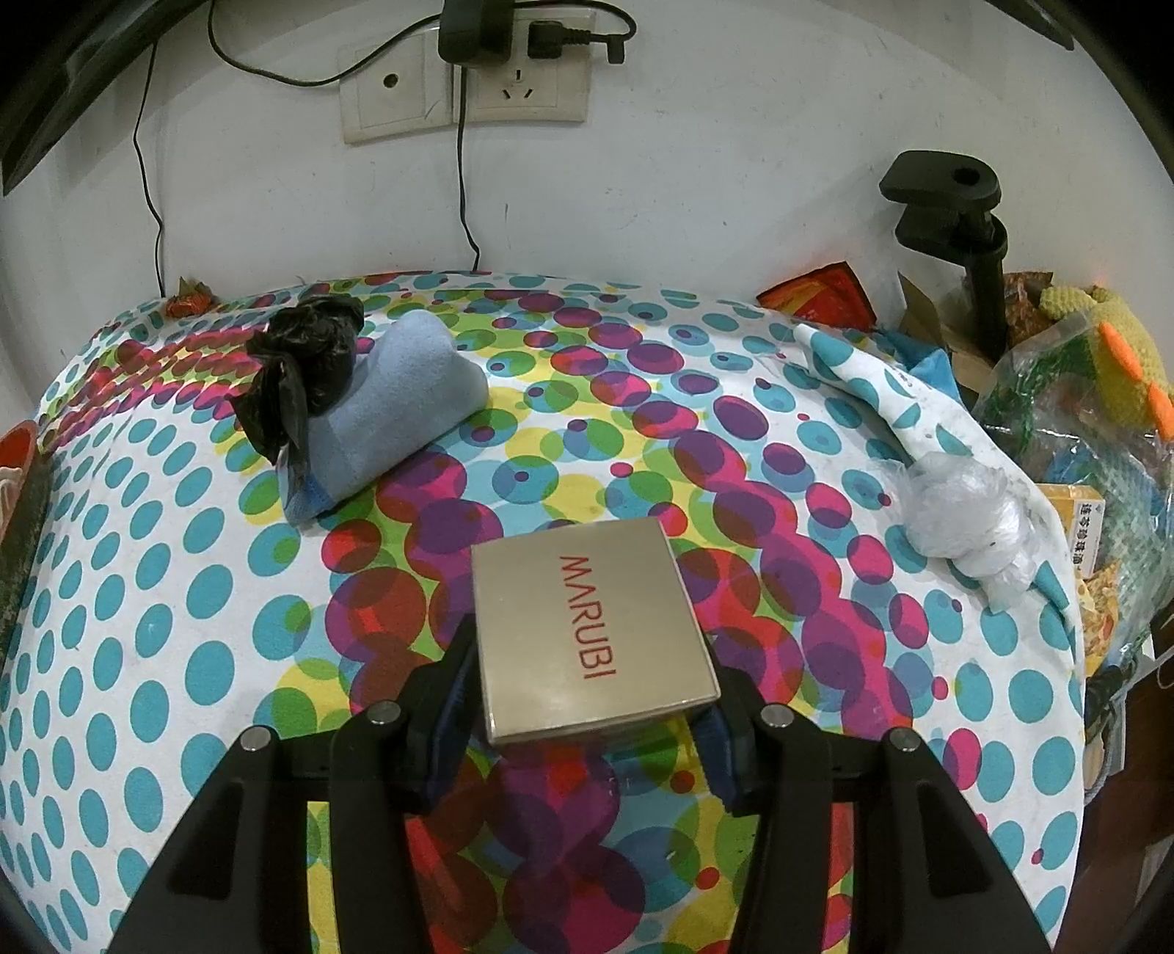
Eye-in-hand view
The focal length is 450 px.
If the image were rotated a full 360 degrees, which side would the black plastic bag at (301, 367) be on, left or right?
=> left
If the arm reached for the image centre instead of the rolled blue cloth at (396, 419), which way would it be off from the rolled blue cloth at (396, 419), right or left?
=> right
